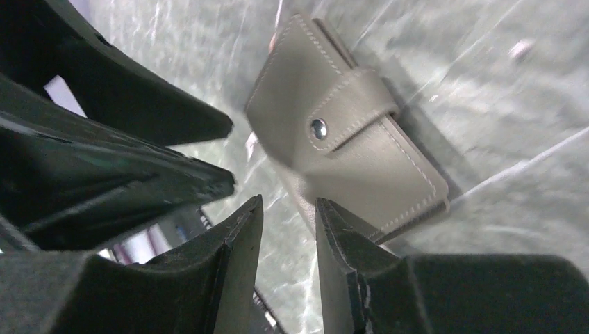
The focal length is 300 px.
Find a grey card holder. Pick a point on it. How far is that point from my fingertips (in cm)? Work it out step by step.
Where the fingertips would meet: pixel (288, 203), depth ~ 14.9 cm
Grey card holder: pixel (321, 109), depth ~ 12.8 cm
Ahead = object depth - fingertip depth = 12.8 - 14.9 = -2.1 cm
Right of the fingertips ~ 1.5 cm
Down from the fingertips ~ -4.2 cm
Total distance = sqrt(ahead**2 + right**2 + down**2) = sqrt((-2.1)**2 + 1.5**2 + (-4.2)**2) = 4.9 cm
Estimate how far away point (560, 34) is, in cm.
8.2
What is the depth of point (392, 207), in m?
0.123
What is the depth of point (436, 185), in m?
0.108
